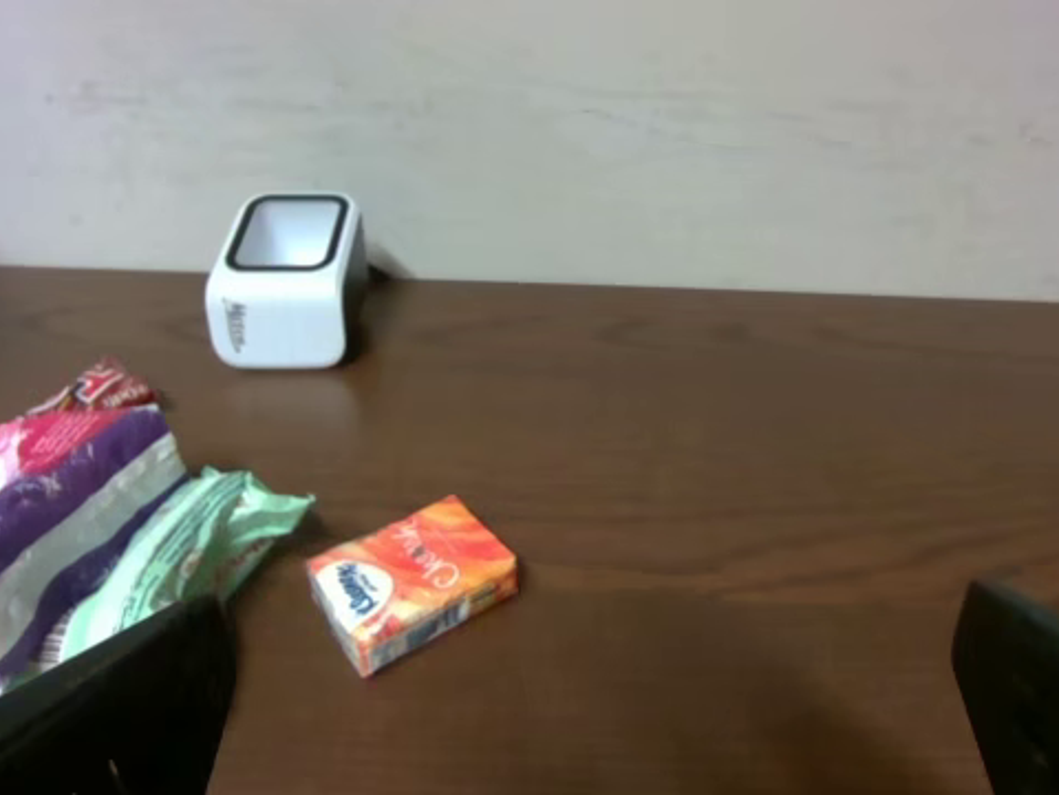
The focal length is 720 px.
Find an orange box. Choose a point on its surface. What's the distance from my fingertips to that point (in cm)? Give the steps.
Where the fingertips would meet: pixel (581, 657), depth ≈ 9.5 cm
Orange box: pixel (404, 581), depth ≈ 28.6 cm
Ahead = object depth - fingertip depth = 28.6 - 9.5 = 19.1 cm
Right of the fingertips ≈ -7.1 cm
Down from the fingertips ≈ 4.0 cm
Distance = √(ahead² + right² + down²) = √(19.1² + (-7.1)² + 4.0²) = 20.8 cm
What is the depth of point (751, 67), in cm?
52.4
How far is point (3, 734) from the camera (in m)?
0.062
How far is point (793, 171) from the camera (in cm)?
56.2
